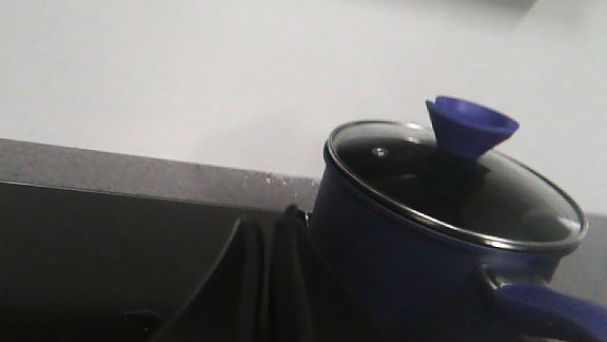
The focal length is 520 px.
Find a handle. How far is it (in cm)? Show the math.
Location: (549, 312)
Endpoints: (545, 338), (561, 293)
Size in pixels = sqrt((561 - 545)**2 + (338 - 293)**2) = 48 px
Actual size ~ 2.2 cm
Distance from the camera = focal length * actual size / size in pixels = 520 * 2.2 / 48 = 23.8 cm
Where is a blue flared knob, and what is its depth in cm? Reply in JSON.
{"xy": [470, 126], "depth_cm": 31.4}
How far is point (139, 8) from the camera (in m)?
0.542
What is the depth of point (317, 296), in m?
0.071
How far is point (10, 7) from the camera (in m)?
0.524
